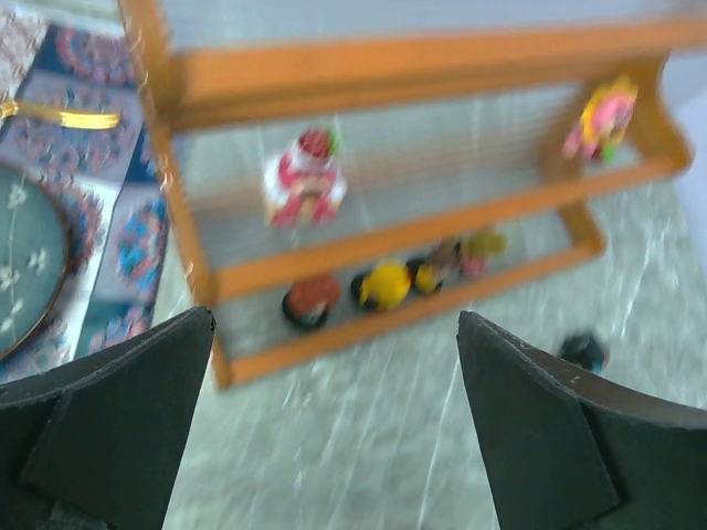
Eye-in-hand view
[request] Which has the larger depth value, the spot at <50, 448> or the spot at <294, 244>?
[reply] The spot at <294, 244> is further away.
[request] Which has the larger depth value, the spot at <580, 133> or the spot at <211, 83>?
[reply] The spot at <580, 133> is further away.
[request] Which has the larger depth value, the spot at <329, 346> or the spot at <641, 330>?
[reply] The spot at <641, 330> is further away.
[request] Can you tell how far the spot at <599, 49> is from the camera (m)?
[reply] It's roughly 0.235 m from the lens.
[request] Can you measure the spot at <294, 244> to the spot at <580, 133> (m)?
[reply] Looks like 0.295 m.
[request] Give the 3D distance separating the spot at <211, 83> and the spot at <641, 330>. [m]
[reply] About 0.606 m.
